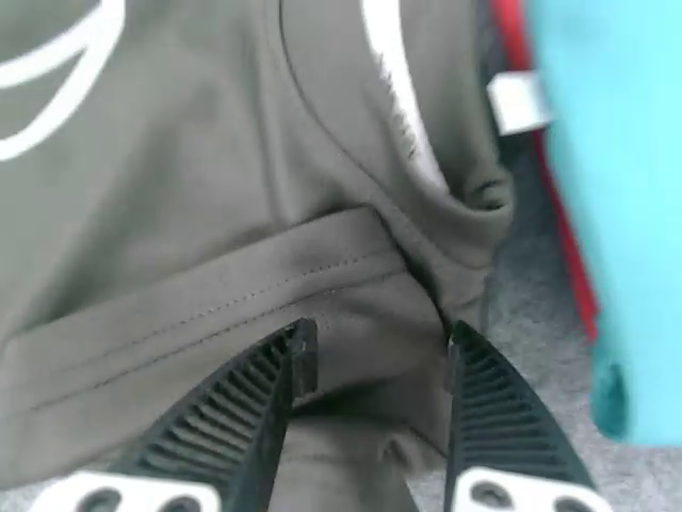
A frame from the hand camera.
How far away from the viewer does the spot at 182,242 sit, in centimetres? It's roughly 13.8 cm from the lens.
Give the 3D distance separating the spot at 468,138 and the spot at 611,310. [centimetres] About 5.2 cm apart.
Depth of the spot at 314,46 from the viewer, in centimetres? Close to 11.9 cm.
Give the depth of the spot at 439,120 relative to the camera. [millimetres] Roughly 115 mm.
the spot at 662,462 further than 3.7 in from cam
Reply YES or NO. YES.
